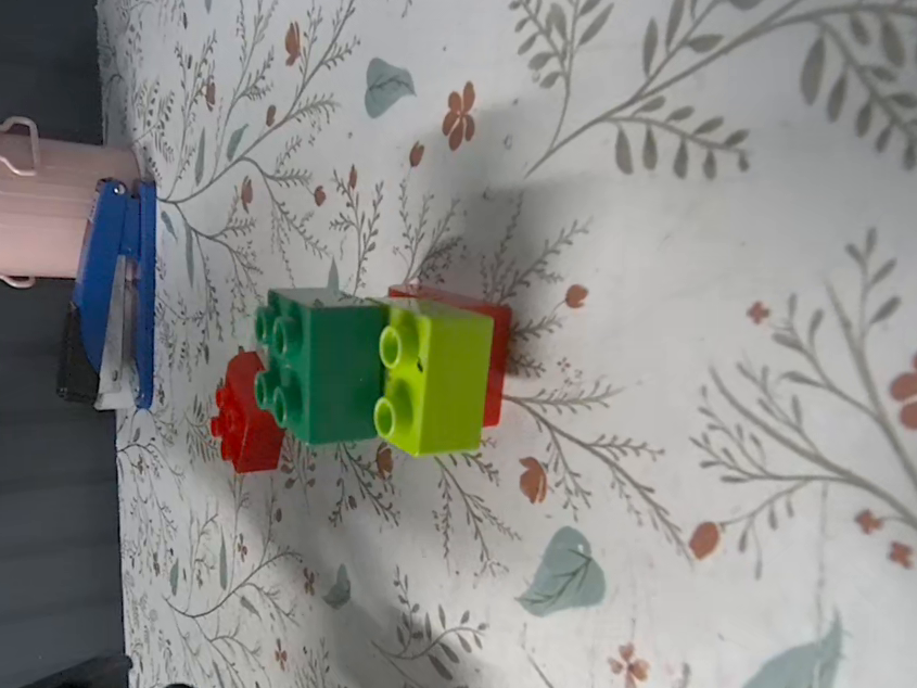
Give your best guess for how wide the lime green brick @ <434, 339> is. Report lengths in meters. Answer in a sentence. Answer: To grasp the lime green brick @ <434, 339>, the gripper must open about 0.025 m.
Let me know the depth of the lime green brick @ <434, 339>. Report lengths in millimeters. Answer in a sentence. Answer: The depth of the lime green brick @ <434, 339> is 167 mm.
